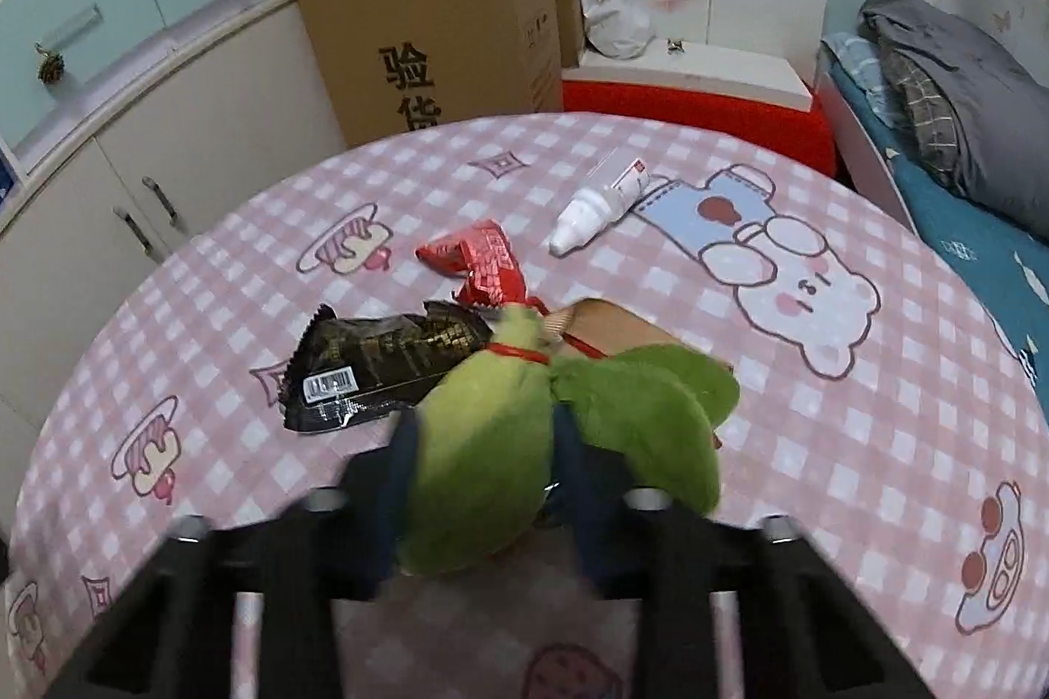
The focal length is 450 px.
If the camera were level and pointing due north, would the low red box @ (697, 107) be toward the east or west?
A) east
B) west
-> A) east
Which side of the black wrapper @ (381, 371) would I tap, right or left as seen in the image, to move it farther from the white tube?
A) right
B) left
-> A) right
To help a person at the camera spot the black wrapper @ (381, 371), should I tell them it's right or left of the white tube?
A) left
B) right
-> A) left
Relative to the low red box @ (697, 107), is the camera's pointing error a rightward one?
A) no
B) yes
-> A) no
